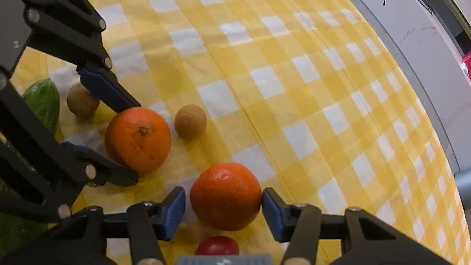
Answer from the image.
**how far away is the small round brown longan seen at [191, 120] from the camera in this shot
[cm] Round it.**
It's 18 cm away.

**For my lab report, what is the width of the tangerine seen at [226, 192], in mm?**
It measures about 39 mm.

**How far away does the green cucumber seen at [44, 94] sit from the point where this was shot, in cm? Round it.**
Estimated at 14 cm.

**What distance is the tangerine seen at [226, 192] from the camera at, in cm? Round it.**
That's 13 cm.

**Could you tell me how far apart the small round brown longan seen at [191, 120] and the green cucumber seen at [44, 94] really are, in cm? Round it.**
Around 11 cm, point to point.

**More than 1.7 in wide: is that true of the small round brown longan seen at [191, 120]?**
no

